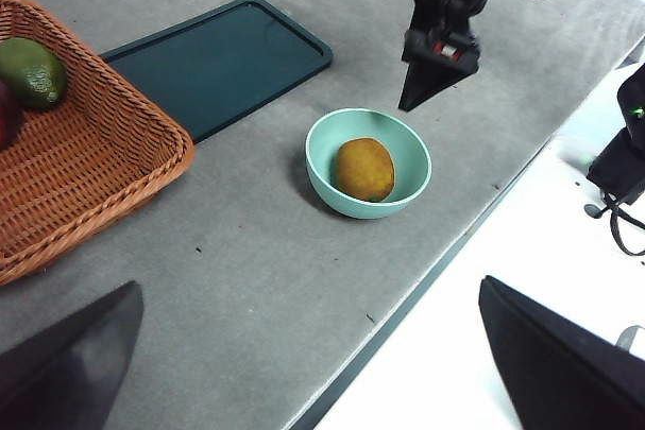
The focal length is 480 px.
Q: If the jaws kept going straight ahead, would they pass within 1.8 in of the teal bowl at pixel (345, 124)? Write 1 for yes and 0 for no.
A: 0
Q: Robot self-check: advance 30 in in gripper direction; still short of the teal bowl at pixel (345, 124)? Write 1 for yes and 0 for no.
A: 0
